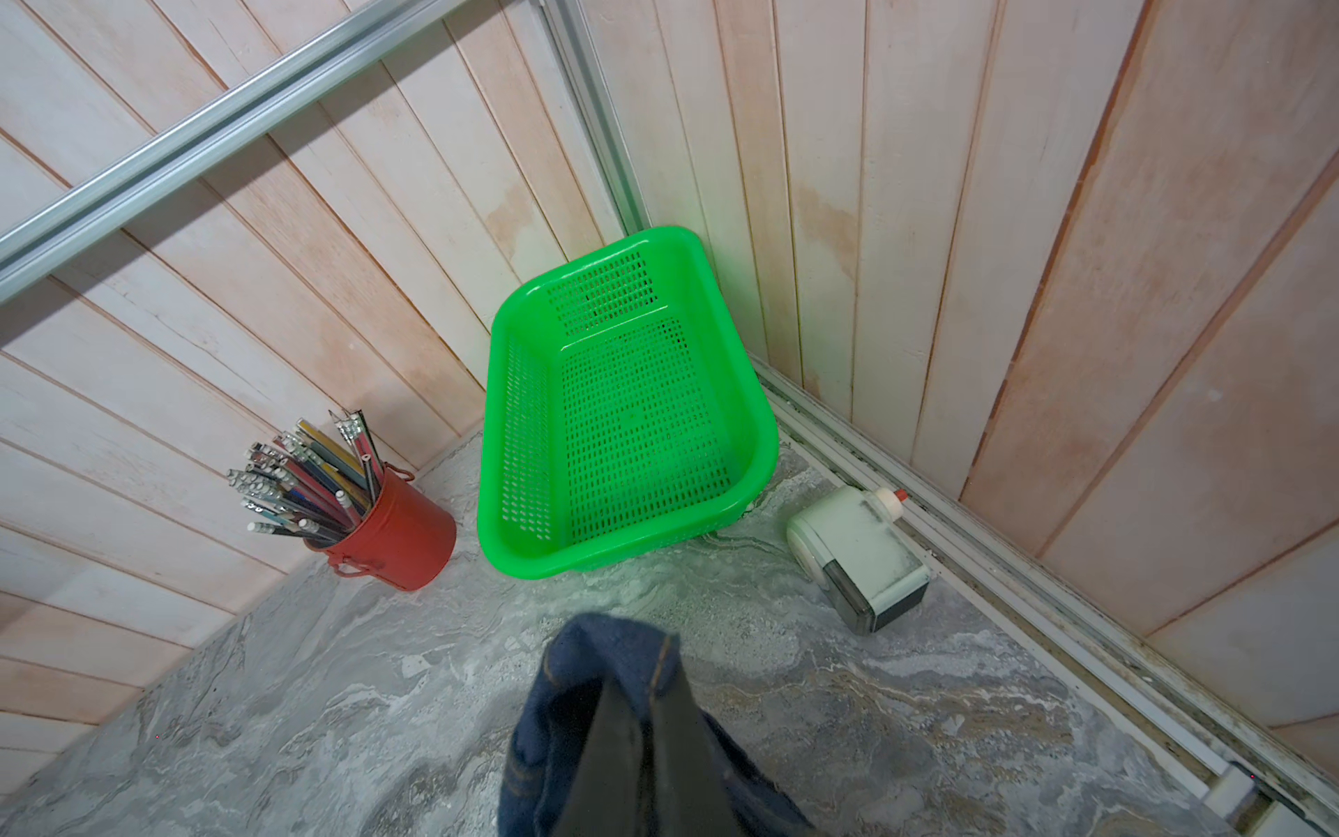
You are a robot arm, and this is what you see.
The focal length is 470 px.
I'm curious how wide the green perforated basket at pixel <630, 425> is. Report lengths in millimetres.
267mm

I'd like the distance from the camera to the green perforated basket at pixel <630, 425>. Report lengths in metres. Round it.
0.54m

